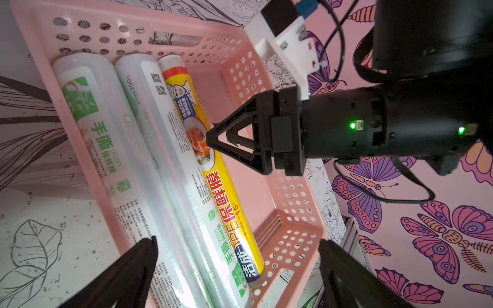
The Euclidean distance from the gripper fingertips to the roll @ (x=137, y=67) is 192 millimeters.
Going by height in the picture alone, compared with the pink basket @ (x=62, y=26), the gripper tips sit lower.
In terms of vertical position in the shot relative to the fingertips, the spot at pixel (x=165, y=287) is further down.
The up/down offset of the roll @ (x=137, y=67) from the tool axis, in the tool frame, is 79 millimeters up.
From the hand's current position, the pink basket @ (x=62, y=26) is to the left.
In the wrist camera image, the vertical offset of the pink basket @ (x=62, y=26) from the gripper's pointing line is 109 millimeters up.
